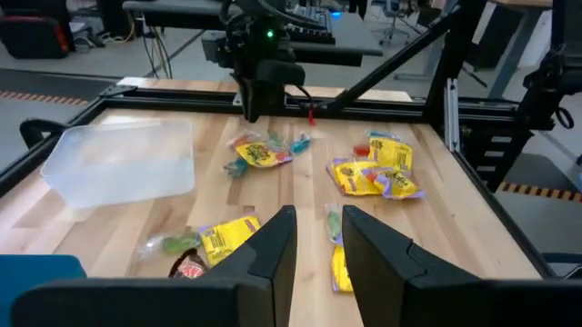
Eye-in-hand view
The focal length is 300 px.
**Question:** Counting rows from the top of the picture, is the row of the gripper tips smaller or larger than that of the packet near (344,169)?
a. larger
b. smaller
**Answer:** a

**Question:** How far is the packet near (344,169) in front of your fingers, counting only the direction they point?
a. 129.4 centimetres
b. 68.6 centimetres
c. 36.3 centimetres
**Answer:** c

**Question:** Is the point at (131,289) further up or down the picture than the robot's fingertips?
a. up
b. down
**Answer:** b

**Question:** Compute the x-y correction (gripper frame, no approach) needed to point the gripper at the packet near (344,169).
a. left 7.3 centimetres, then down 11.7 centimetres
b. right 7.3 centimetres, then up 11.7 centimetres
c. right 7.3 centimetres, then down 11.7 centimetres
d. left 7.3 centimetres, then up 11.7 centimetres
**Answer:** c

